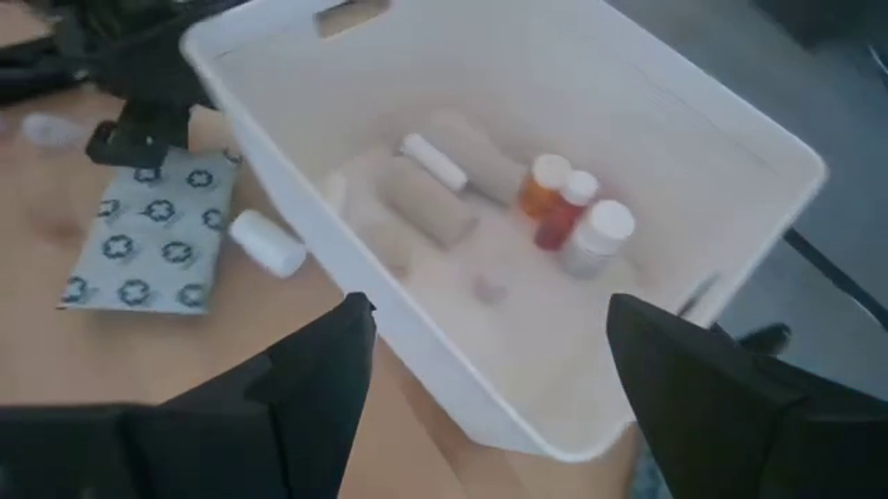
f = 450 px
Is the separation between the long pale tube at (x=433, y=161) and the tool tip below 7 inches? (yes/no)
No
